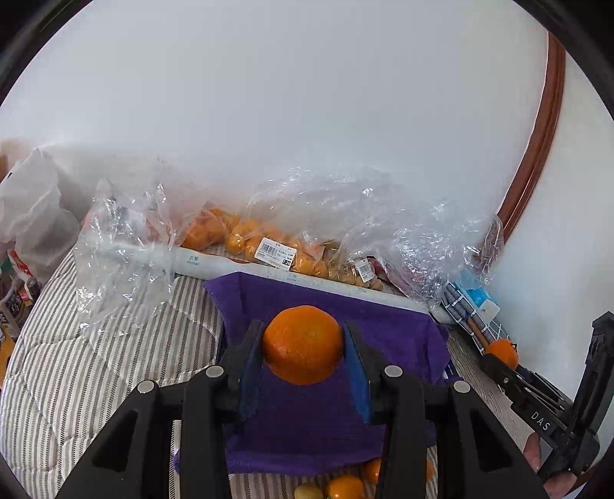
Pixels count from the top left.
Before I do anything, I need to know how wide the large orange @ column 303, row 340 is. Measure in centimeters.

3.7 centimeters

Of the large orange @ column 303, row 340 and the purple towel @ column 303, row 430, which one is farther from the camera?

The purple towel

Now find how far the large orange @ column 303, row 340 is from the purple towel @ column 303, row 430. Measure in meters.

0.147 meters

